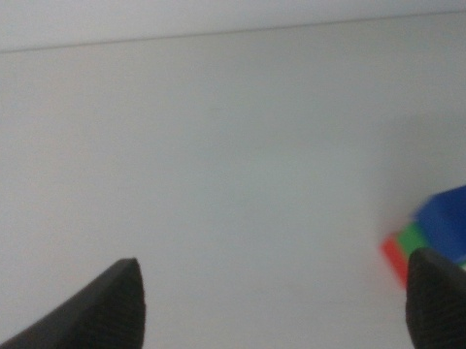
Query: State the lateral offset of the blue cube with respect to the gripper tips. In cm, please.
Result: Estimate: 14.4 cm to the right.
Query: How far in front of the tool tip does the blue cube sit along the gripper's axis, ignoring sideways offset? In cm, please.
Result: 19.6 cm ahead.
